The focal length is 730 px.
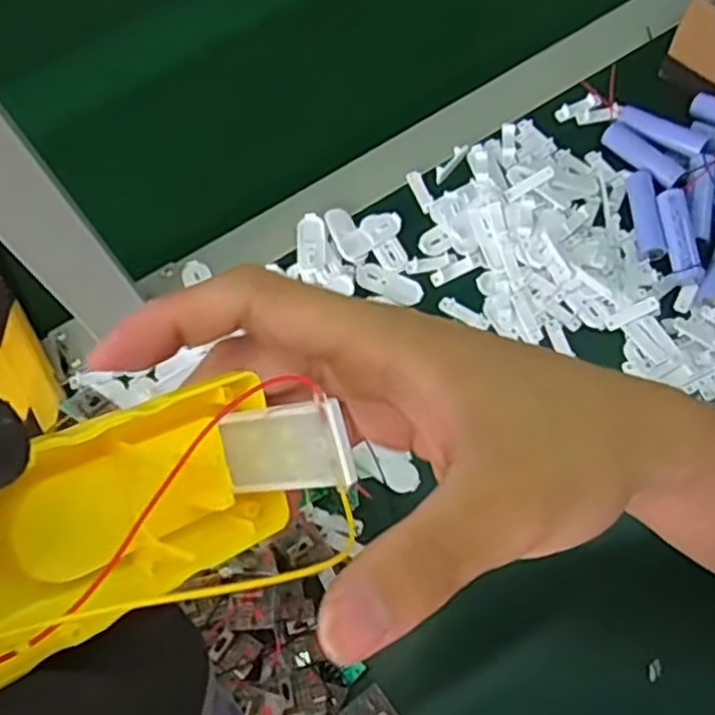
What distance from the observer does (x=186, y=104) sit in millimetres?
757

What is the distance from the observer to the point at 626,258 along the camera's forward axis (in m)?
0.494

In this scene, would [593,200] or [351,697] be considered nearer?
[351,697]

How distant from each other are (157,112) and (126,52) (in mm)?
60

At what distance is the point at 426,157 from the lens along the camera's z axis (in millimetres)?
546

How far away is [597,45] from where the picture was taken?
0.550 meters

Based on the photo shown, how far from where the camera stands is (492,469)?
0.179m

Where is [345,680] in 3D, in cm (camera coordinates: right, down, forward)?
(-0.7, 17.9, 40.0)

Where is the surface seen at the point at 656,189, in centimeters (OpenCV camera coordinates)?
(21.2, -11.9, 51.0)

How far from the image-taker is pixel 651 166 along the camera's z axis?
51.2 cm

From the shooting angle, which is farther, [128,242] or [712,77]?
[128,242]

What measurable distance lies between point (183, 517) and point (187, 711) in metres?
0.043

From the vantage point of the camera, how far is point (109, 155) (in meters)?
0.739

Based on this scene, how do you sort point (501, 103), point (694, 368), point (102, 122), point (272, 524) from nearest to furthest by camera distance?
point (272, 524)
point (694, 368)
point (501, 103)
point (102, 122)

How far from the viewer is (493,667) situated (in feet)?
2.125

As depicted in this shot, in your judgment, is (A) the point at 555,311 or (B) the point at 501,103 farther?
(B) the point at 501,103

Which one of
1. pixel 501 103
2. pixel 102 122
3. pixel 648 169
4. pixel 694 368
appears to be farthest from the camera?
pixel 102 122

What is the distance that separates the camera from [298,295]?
0.192 m

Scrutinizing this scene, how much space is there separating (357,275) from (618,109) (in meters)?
0.229

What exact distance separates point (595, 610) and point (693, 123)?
1.307 feet

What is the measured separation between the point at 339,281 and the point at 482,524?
35.0 cm

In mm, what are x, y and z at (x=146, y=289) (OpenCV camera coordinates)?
(-147, -48, 517)

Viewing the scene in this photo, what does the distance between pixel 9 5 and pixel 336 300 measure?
0.623m
